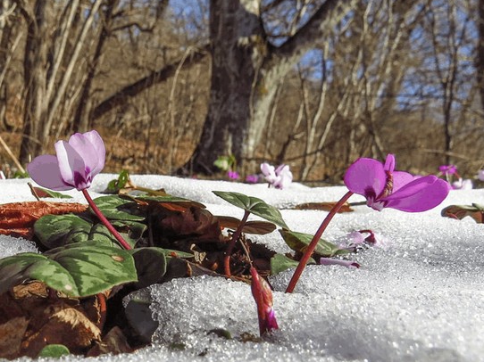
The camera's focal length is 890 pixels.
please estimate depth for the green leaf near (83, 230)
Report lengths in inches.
12.0 inches.
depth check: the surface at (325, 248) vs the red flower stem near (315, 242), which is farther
The surface at (325, 248).
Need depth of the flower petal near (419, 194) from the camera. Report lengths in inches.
11.0 inches.
